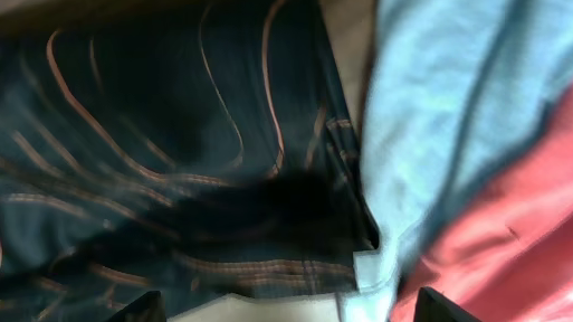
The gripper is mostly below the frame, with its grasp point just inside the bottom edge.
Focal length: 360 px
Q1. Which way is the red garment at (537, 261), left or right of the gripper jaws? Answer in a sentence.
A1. I'm going with right.

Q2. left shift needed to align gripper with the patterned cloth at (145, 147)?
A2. yes

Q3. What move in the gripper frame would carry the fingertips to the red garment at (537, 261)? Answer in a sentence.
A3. Measured from the fingertips in gripper coordinates, the red garment at (537, 261) lies 12.7 centimetres to the right, 3.9 centimetres down and 7.9 centimetres forward.

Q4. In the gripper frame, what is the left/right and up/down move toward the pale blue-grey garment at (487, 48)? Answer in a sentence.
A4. Move 7.1 centimetres to the right and 6.2 centimetres up.

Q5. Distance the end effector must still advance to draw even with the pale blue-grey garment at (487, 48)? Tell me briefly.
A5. 6.6 centimetres in the pointing direction.

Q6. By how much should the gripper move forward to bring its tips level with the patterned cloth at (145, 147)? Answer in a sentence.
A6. The patterned cloth at (145, 147) is 5.4 centimetres ahead.

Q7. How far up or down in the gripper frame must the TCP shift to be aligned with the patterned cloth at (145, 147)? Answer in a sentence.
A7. Shift 2.9 centimetres up to line up.

